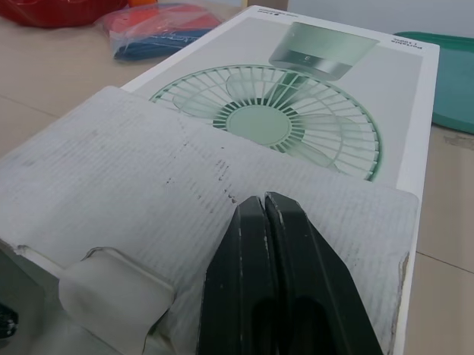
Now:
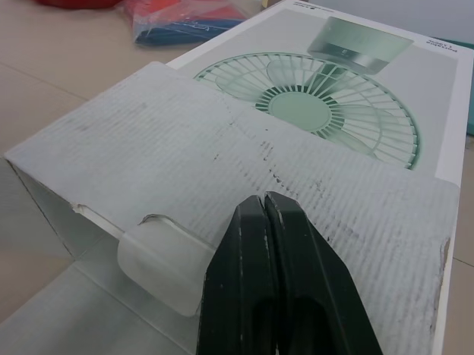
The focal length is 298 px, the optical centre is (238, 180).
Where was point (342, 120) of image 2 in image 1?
[303, 132]
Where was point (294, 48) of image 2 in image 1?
[255, 58]
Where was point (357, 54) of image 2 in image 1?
[320, 60]
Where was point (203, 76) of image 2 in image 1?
[160, 97]
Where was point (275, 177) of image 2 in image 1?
[230, 197]
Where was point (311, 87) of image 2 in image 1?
[271, 99]
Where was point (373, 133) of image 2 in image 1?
[334, 143]
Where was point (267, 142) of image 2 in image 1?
[223, 161]
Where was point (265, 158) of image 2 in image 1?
[220, 178]
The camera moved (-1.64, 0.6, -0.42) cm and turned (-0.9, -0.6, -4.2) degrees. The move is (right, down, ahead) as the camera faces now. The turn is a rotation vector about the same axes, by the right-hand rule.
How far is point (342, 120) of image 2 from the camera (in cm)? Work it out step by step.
Same point in image 1: (303, 132)
Lens distortion: small
Without the rotation = (303, 132) rotated by (0.9, 0.6, 4.2) degrees = (310, 132)
Shift in x = 310 - 342 = -32 px
Pixels from centre = 310 - 238 = 72 px
Depth = (focal length * move right - pixels from centre * move ahead) / shift = (298 * (-1.64) - 72 * (-0.42)) / (-32) = (-488.72 - (-30.24)) / (-32) = -458.48 / (-32) = 14.3 cm
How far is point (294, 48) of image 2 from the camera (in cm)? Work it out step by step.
Same point in image 1: (255, 58)
Lens distortion: small
Without the rotation = (255, 58) rotated by (0.9, 0.6, 4.2) degrees = (267, 54)
Shift in x = 267 - 294 = -27 px
Pixels from centre = 267 - 238 = 29 px
Depth = (focal length * move right - pixels from centre * move ahead) / shift = (298 * (-1.64) - 29 * (-0.42)) / (-27) = (-488.72 - (-12.18)) / (-27) = -476.54 / (-27) = 17.6 cm
